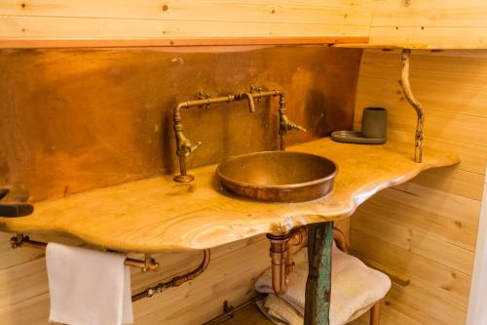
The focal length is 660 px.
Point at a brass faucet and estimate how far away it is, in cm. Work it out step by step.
Position in the image: (207, 101)
Edge pixels: (176, 141), (284, 101)
Span in pixels = √((284 - 176)² + (141 - 101)²) = 115 px
Physical span ≈ 34.4 cm
Depth = focal length × physical span / span in pixels = 660 × 34.4 / 115 = 197.4 cm
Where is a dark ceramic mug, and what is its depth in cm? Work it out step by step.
Position in the image: (374, 122)
Edge pixels: (373, 138), (376, 107)
Span in pixels = √((376 - 373)² + (138 - 107)²) = 31 px
Physical span ≈ 11.2 cm
Depth = focal length × physical span / span in pixels = 660 × 11.2 / 31 = 238.5 cm
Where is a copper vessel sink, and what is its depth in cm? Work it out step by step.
Position in the image: (279, 176)
Edge pixels: (216, 174), (334, 177)
Span in pixels = √((334 - 216)² + (177 - 174)²) = 118 px
Physical span ≈ 37.6 cm
Depth = focal length × physical span / span in pixels = 660 × 37.6 / 118 = 210.3 cm
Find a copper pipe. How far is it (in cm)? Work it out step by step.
Position in the image: (43, 246)
Edge pixels: (10, 240), (158, 267)
Span in pixels = √((158 - 10)² + (267 - 240)²) = 150 px
Physical span ≈ 39.0 cm
Depth = focal length × physical span / span in pixels = 660 × 39.0 / 150 = 171.6 cm
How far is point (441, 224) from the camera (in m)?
2.418
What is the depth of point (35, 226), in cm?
172.8
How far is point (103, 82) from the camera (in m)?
1.887
